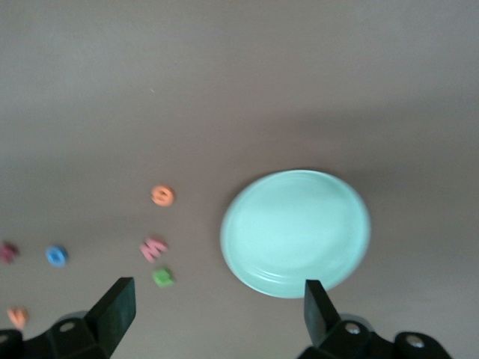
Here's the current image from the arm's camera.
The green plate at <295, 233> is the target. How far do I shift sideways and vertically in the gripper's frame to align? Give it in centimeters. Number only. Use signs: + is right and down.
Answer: (+9.0, +4.5)
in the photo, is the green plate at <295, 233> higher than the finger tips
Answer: yes
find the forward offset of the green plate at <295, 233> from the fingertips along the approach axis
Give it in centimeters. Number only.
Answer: 24.7
